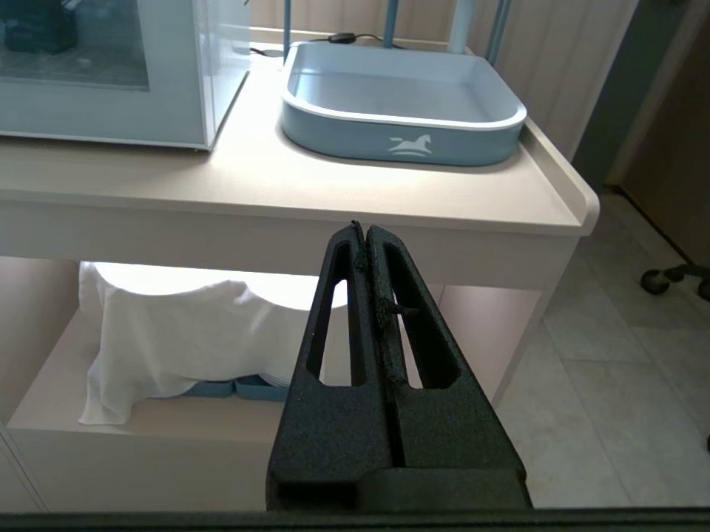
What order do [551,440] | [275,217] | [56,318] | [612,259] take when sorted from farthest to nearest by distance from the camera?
[612,259]
[551,440]
[56,318]
[275,217]

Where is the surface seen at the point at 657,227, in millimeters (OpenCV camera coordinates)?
(1397, -176, 2313)

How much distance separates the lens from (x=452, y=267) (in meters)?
0.586

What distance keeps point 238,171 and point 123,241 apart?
156 millimetres

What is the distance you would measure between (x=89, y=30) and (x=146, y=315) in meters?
0.431

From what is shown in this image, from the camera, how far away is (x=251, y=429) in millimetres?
849

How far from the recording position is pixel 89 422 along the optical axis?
32.14 inches

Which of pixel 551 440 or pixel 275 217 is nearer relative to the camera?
pixel 275 217

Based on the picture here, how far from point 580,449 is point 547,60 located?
3.385 feet

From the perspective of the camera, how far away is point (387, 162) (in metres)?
0.628

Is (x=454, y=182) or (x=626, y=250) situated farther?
(x=626, y=250)

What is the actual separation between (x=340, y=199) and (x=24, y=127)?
38.9 cm

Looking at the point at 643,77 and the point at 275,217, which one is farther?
the point at 643,77

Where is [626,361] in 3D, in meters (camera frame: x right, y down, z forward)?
(0.896, 0.318, 1.647)

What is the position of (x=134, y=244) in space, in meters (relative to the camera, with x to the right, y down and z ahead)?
(-0.257, -0.025, 0.545)

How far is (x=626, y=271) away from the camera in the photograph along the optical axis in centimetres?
200.6

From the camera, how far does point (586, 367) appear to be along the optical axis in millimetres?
1608

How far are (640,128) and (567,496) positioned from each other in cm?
189.0

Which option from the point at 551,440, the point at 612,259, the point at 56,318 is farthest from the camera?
the point at 612,259

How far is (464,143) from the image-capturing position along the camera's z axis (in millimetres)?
622

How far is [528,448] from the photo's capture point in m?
1.352

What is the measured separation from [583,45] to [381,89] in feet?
1.798

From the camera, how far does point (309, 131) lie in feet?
2.028
